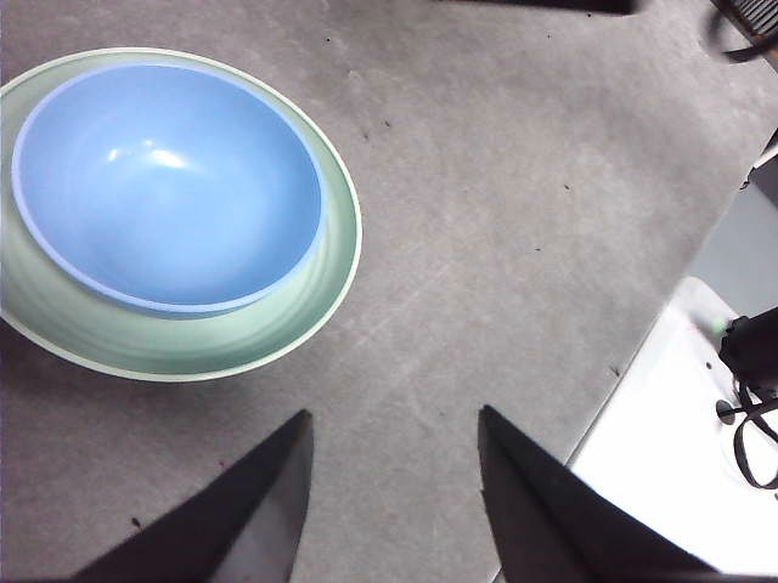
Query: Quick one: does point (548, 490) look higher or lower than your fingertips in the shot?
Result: lower
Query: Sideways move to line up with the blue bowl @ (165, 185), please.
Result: 12.8 cm left
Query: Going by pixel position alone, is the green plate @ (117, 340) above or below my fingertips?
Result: above
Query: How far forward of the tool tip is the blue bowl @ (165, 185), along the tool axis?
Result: 19.9 cm
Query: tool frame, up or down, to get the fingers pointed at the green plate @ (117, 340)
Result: down
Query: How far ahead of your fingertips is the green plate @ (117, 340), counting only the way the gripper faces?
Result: 11.3 cm
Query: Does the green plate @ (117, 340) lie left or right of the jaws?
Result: left
